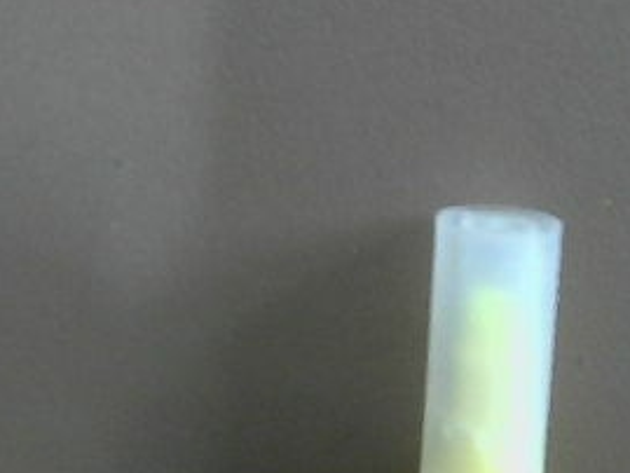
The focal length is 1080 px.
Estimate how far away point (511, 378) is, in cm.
13.4
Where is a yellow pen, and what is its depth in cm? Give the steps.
Location: (490, 457)
Opposite edges: (421, 425), (547, 433)
Span in pixels = √((547 - 421)² + (433 - 425)²) = 126 px
True span ≈ 1.6 cm
Distance = focal length × true span / span in pixels = 1080 × 1.6 / 126 = 13.7 cm
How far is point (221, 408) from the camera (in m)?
0.143
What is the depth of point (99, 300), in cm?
14.1
